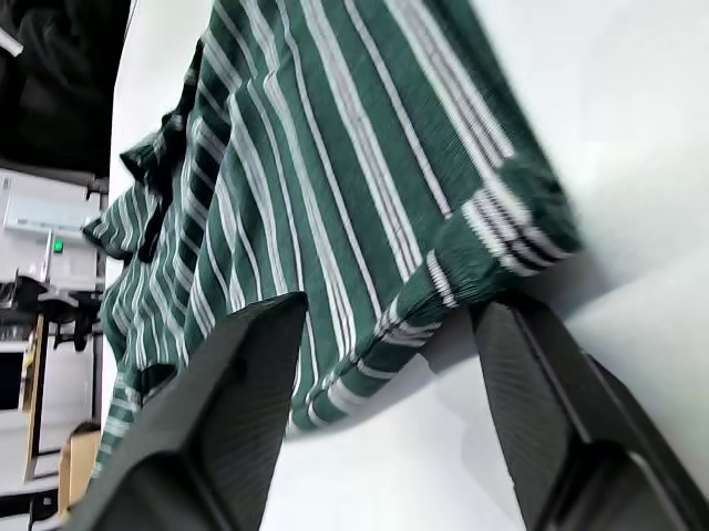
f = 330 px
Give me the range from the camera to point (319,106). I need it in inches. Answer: 5.6 in.
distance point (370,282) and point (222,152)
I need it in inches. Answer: 6.4 in.
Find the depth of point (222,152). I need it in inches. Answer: 8.5 in.
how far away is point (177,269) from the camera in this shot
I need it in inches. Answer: 9.7 in.
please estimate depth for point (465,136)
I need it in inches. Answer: 3.6 in.
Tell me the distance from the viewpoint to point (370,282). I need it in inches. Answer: 4.5 in.
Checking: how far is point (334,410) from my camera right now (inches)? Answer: 4.8 in.
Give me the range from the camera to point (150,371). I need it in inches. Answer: 10.5 in.
